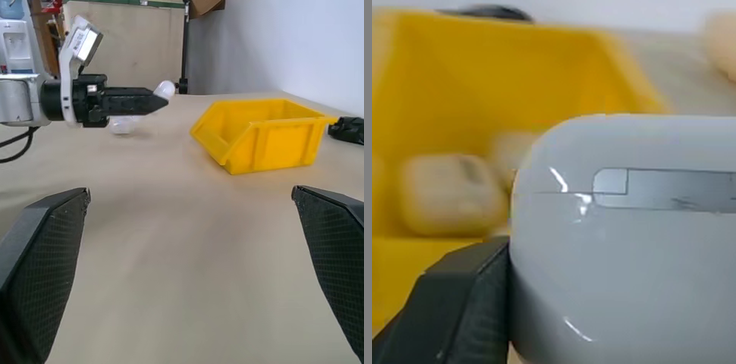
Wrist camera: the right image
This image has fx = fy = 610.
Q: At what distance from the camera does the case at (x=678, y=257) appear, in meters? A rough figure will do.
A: About 0.08 meters
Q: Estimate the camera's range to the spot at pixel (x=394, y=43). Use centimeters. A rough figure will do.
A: About 31 centimeters
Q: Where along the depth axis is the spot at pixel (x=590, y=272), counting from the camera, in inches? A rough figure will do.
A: About 3 inches
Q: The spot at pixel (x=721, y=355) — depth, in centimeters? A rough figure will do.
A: About 8 centimeters
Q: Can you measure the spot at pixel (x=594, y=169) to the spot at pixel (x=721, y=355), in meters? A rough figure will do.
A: About 0.03 meters
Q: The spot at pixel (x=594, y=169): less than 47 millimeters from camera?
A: No
